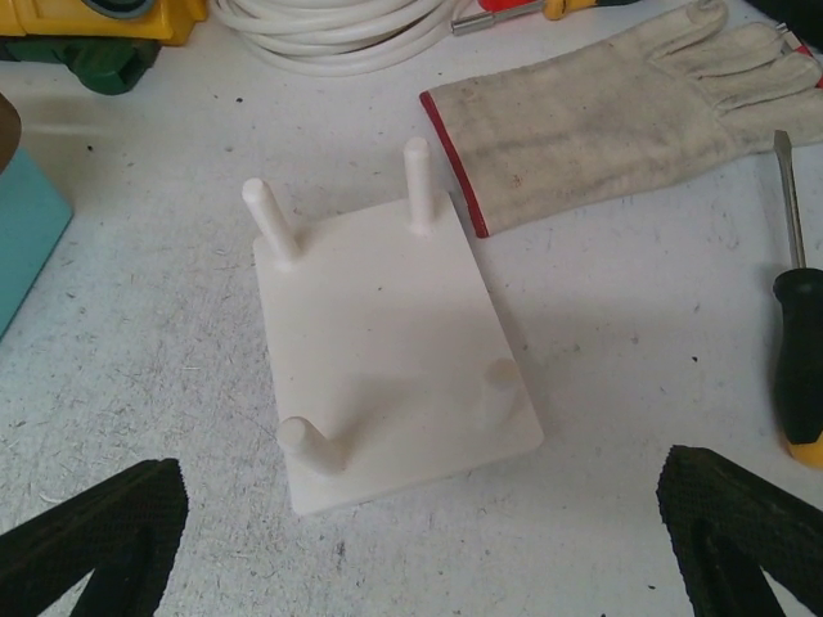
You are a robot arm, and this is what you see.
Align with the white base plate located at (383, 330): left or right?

left

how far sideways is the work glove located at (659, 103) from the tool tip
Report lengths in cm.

right 15.3

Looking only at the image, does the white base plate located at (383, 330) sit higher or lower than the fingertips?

higher

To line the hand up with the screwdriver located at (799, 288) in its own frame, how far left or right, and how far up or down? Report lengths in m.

right 0.191, then down 0.031

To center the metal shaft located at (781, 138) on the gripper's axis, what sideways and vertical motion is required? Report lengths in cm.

right 21.9, then up 2.9

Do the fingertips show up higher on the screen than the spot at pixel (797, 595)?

yes

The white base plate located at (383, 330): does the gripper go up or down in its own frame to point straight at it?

down

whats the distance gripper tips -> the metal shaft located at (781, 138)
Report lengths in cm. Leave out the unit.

32.9

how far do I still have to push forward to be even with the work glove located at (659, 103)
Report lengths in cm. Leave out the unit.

26.9

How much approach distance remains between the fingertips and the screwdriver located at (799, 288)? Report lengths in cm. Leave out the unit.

15.7

